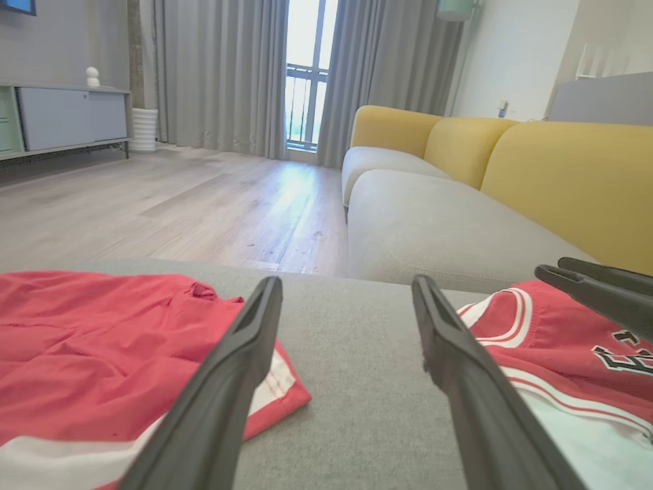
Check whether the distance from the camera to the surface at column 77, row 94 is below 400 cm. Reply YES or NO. YES.
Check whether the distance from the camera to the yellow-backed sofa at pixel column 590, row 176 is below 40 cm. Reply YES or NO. NO.
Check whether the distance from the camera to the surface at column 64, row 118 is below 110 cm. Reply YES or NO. NO.
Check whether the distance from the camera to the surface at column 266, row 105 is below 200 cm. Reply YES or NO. NO.
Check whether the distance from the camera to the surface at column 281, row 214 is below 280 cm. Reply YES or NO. YES.
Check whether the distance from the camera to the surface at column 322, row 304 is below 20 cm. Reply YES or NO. NO.
